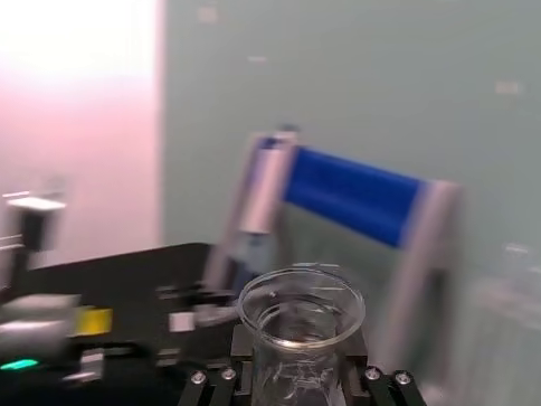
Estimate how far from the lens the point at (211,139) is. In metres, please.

Looks like 0.906 m.

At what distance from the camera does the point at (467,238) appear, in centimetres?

Close to 47.3 cm.

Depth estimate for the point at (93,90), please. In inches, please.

Roughly 39.1 in.

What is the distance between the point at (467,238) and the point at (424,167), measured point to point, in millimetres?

Best guess: 95 mm.

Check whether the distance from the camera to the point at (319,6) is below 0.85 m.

Yes

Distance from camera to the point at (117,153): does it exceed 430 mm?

Yes

